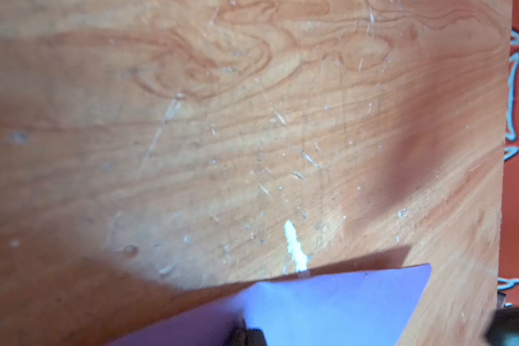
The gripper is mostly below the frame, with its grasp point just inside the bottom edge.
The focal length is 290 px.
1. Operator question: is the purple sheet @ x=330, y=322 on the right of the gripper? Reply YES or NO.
YES.
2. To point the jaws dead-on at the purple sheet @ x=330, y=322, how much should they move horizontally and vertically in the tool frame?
3.9 cm right, 2.5 cm down.
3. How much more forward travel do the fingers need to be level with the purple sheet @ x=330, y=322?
2.8 cm.
